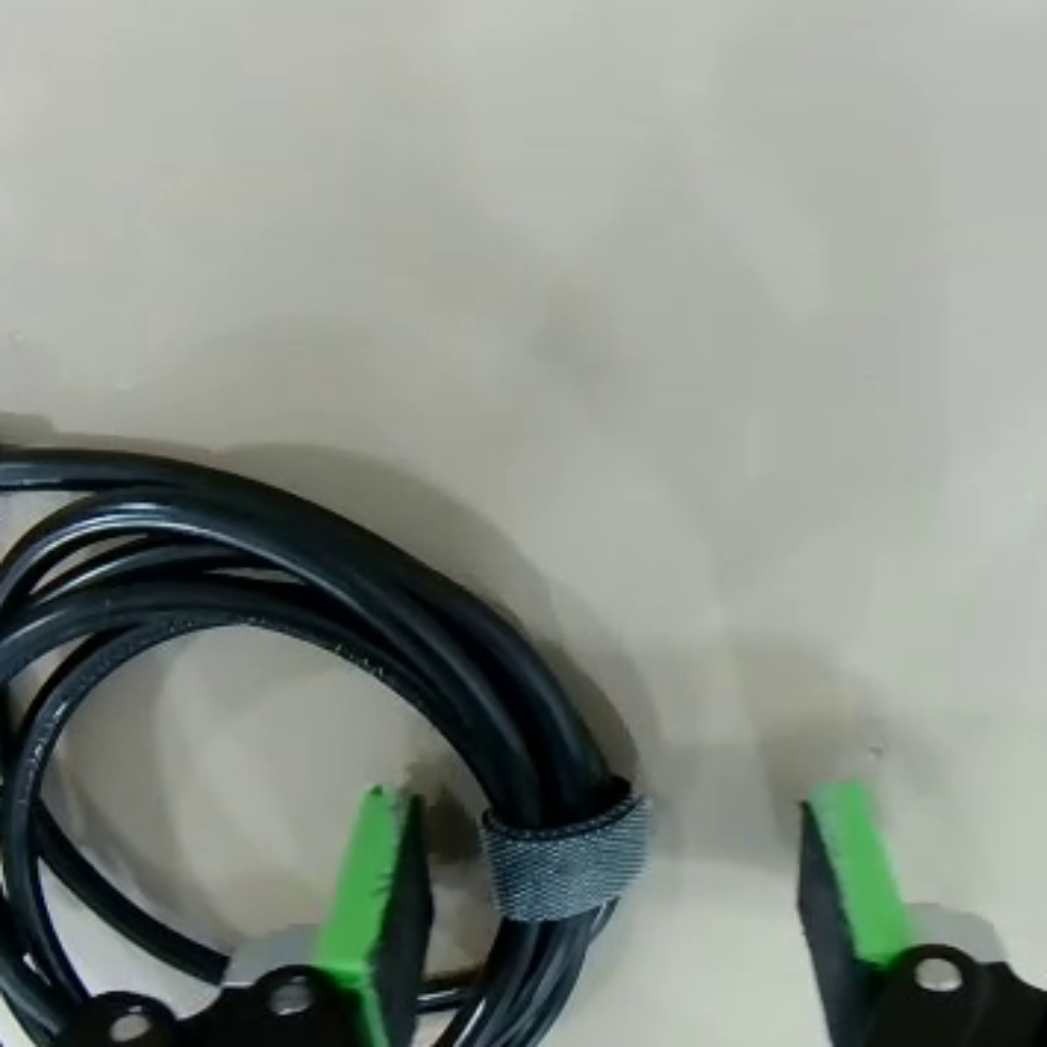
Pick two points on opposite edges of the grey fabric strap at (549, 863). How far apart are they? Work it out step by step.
Physical span ≈ 2.2 cm
Edges: (488, 874), (645, 848)
Span in the image = √((645 - 488)² + (874 - 848)²) = 159 px
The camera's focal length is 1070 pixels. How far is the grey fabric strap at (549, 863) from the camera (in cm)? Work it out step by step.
Distance = focal length × physical span / span in the image = 1070 × 2.2 / 159 = 14.8 cm
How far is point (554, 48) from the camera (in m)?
0.124
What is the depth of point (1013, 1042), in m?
0.098
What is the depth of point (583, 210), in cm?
13.0
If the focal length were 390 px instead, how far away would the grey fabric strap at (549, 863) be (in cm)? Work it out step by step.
Distance = focal length × physical span / span in the image = 390 × 2.2 / 159 = 5.4 cm
